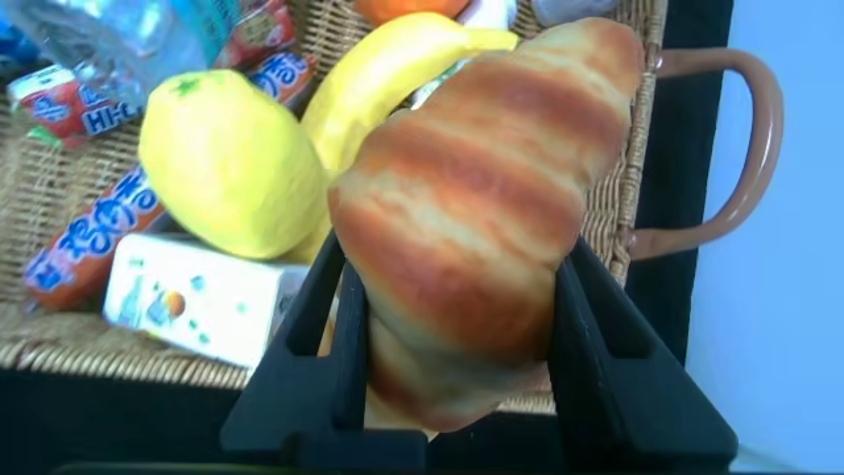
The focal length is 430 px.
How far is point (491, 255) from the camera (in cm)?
8.7
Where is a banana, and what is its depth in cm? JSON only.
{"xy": [383, 66], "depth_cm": 21.3}
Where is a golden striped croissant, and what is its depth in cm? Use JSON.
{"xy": [475, 226], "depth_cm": 8.7}
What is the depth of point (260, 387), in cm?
7.2
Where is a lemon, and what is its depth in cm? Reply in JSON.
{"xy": [230, 166], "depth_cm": 14.6}
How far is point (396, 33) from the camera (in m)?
0.210
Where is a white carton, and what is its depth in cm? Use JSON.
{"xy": [198, 297], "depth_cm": 17.6}
